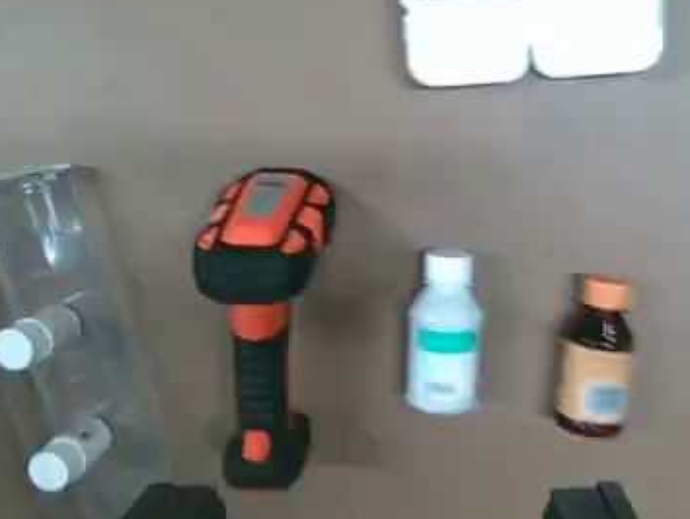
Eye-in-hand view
Prompt: Set the gripper width for the brown medicine bottle at (595, 344): how wide is it?
(A) 8 cm
(B) 1 cm
(C) 4 cm
(D) 2 cm
Response: C

Prompt: How wide must the gripper open to fit around the white bottle at (443, 340)? No need to be exact.
Response: 4 cm.

Prompt: Can you estimate how long the brown medicine bottle at (595, 344) is?
(A) 19 cm
(B) 10 cm
Response: B

Prompt: Tell me the actual length of the white bottle at (443, 340).
(A) 5 cm
(B) 10 cm
Response: B

